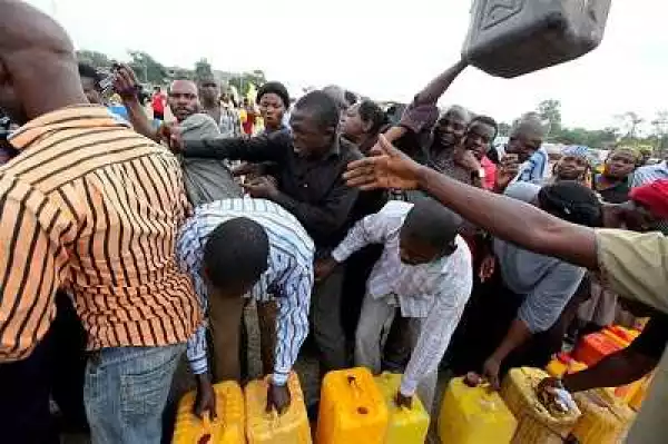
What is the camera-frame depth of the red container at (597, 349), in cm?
270.1
